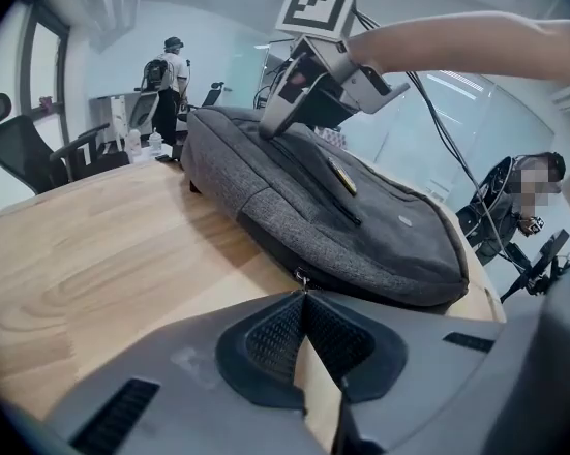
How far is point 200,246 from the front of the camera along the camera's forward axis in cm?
13.8

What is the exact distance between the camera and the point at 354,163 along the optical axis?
297mm

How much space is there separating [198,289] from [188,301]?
0.012 metres

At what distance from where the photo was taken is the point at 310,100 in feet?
0.474

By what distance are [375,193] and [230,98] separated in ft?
12.317

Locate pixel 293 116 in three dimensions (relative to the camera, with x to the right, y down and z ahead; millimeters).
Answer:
(7, -127, 154)

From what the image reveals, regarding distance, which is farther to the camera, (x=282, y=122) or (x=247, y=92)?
(x=247, y=92)

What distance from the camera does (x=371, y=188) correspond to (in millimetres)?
253

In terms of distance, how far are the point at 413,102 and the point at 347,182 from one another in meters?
2.422

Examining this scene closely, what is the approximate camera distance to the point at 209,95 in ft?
7.177

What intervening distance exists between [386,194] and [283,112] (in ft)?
0.762

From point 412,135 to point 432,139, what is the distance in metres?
0.283

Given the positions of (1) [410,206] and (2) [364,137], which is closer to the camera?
(1) [410,206]

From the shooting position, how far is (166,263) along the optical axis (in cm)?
11.6

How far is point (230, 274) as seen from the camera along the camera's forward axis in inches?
4.97

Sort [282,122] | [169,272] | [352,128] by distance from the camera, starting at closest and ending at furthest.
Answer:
[169,272] < [282,122] < [352,128]

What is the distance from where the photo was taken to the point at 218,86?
2.130 m

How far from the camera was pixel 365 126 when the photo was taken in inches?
71.47

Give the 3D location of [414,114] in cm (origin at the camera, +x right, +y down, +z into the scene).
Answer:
(165.9, -146.4, 132.3)

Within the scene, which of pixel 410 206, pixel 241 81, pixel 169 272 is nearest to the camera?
pixel 169 272

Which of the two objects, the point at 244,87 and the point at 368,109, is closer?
the point at 368,109

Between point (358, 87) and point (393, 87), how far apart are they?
38 millimetres

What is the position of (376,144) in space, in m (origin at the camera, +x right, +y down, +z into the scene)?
(1.293, -1.192, 1.833)
